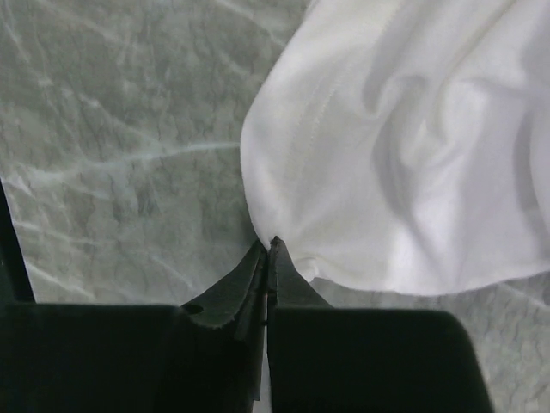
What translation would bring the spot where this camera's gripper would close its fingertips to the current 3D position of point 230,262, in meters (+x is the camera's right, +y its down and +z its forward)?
(-0.018, 0.008, 0.006)

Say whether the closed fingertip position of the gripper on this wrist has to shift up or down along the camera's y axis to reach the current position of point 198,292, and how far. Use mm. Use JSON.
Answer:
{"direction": "down", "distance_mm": 23}

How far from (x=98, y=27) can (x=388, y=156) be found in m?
0.114

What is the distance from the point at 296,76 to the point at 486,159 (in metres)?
0.087

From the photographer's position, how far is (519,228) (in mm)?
157

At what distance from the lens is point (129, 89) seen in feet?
0.394

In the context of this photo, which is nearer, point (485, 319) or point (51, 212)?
point (51, 212)

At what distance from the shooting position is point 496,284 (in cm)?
17.5

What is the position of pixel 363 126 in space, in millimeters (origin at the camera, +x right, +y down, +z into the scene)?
(32, -30, 131)

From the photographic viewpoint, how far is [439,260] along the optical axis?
0.156 meters

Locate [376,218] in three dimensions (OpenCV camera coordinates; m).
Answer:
(0.042, 0.006, 0.149)

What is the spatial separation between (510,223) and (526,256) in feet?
0.076

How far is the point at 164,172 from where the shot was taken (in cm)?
13.4

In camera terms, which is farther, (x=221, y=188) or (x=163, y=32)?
(x=221, y=188)

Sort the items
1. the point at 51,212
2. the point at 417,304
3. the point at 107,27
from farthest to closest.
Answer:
the point at 417,304, the point at 51,212, the point at 107,27

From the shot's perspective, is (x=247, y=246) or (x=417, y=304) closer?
(x=247, y=246)

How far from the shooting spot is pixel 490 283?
17.0 centimetres

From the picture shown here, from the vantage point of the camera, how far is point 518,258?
165 millimetres

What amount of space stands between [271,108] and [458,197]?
0.088m

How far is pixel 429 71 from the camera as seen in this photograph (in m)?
0.123

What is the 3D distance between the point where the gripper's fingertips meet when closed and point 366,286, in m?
0.052

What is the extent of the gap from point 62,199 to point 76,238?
1.9 centimetres

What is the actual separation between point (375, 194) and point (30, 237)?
14.8cm

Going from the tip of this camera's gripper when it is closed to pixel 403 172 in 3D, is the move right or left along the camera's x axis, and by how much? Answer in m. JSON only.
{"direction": "right", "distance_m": 0.055}

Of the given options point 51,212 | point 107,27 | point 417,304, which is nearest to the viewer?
point 107,27

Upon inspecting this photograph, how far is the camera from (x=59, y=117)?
0.401 feet

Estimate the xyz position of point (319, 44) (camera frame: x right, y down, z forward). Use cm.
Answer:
(1.3, -5.5, 11.6)
